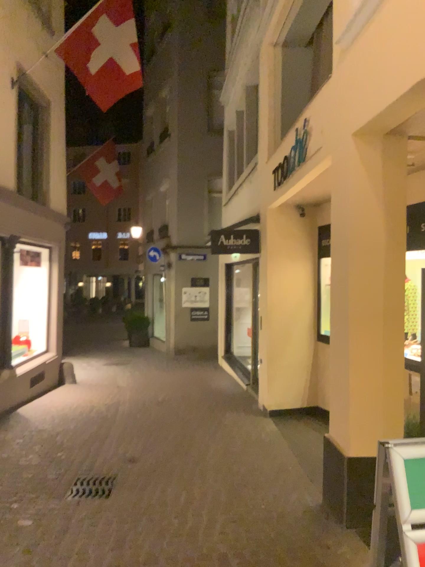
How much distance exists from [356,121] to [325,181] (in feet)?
3.39

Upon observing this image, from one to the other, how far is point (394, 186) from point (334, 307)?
931mm

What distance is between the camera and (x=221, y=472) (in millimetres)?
4359

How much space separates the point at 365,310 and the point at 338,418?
0.82 m

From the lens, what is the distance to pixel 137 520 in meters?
3.42

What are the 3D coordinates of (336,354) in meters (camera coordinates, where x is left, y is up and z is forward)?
(-0.90, -0.55, 3.41)

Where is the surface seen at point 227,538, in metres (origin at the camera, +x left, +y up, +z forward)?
(-0.11, -1.70, 3.09)

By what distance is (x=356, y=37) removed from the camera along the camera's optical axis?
3143 mm

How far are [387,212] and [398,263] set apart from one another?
358 millimetres

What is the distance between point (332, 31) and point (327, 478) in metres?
3.44

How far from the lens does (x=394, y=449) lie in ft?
3.96

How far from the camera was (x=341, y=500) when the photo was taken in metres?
3.41

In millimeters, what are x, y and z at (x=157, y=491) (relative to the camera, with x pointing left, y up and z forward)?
(451, -1774, 3934)

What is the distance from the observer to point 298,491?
152 inches

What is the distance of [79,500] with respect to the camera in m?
3.81

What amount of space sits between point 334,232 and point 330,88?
1.24 meters

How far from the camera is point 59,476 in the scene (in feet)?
14.3

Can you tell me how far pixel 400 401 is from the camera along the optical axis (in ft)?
10.9
